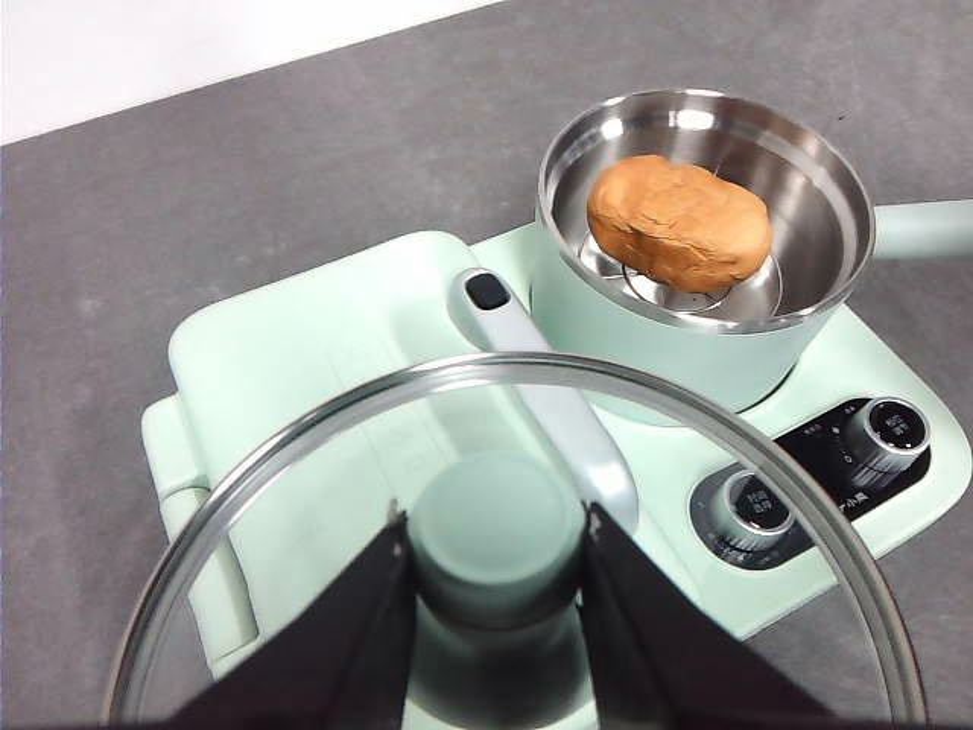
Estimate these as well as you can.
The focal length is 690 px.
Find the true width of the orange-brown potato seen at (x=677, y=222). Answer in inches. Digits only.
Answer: 2.3
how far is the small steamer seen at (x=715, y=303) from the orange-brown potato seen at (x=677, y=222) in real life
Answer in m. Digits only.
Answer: 0.058
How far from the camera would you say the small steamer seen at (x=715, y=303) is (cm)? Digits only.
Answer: 36.6
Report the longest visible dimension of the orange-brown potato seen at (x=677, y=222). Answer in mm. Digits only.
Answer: 91
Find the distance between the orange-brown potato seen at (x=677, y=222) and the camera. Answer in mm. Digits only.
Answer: 330
